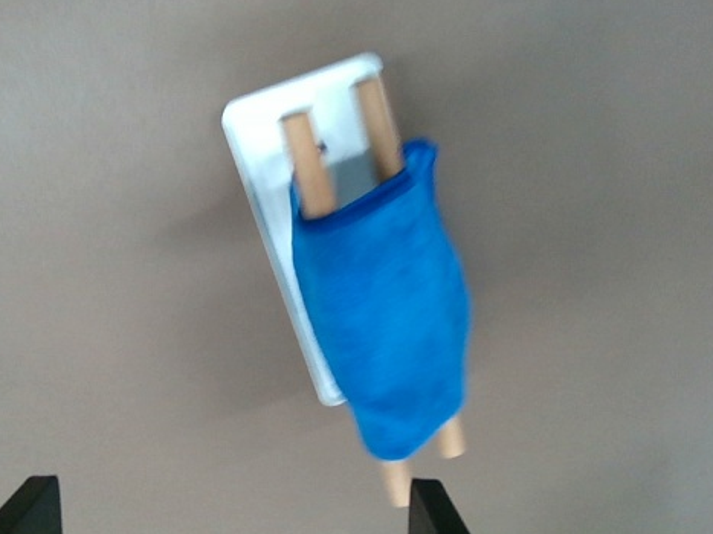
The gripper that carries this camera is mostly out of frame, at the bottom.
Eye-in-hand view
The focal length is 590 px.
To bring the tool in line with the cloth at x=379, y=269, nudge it right.
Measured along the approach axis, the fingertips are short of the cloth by 14 centimetres.
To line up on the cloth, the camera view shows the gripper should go up.
